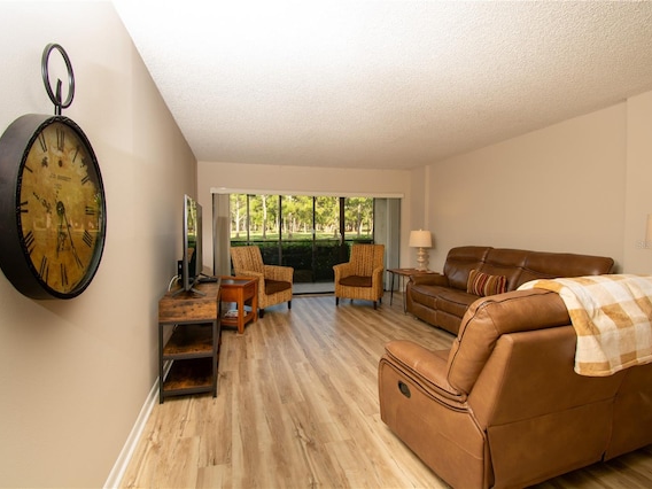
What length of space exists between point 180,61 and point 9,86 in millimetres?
1505

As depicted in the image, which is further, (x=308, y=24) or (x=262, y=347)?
(x=262, y=347)

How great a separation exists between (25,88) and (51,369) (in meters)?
0.91

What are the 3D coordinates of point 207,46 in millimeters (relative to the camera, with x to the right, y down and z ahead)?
(-757, -1253, 1930)

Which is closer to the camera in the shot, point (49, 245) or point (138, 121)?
point (49, 245)

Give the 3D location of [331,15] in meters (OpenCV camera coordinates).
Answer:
(0.02, -1.24, 1.69)

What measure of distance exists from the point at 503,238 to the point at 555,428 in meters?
3.36

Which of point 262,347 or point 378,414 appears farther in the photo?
point 262,347

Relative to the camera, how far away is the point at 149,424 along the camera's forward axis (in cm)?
200

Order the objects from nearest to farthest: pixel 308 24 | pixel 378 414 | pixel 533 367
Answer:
pixel 533 367 → pixel 308 24 → pixel 378 414

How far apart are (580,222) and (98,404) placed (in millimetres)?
4447

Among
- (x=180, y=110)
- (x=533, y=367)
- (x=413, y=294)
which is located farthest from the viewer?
(x=413, y=294)

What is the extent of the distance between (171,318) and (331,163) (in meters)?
4.10

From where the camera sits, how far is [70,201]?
1.03 m

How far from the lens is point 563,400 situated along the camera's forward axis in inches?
56.7

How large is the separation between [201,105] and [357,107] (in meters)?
1.47

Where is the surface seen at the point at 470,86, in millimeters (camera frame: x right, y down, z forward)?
(1171, -1293, 2615)

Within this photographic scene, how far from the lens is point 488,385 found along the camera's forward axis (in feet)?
4.31

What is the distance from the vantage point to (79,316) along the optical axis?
1208 millimetres

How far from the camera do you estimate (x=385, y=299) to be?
19.4 ft

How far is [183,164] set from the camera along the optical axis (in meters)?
3.70

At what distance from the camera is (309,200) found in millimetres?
6221

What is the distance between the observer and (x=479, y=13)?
1.72 metres
